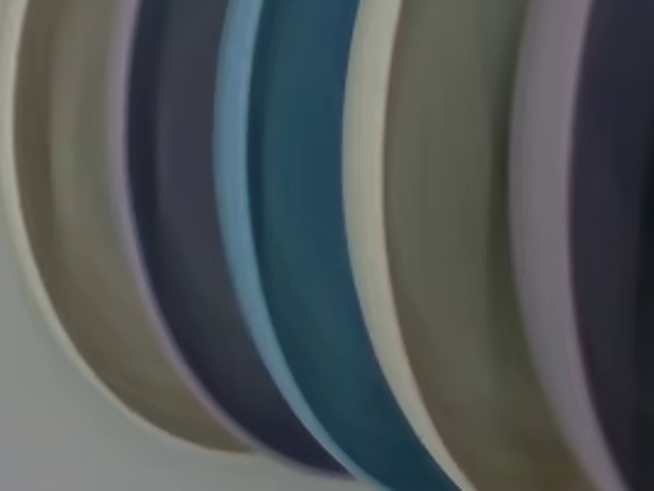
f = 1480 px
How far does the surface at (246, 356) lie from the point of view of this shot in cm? 32.3 cm.
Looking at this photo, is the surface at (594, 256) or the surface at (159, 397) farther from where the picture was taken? The surface at (159, 397).
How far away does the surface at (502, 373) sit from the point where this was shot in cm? 28.6 cm.
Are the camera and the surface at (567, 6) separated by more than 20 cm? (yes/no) Yes.
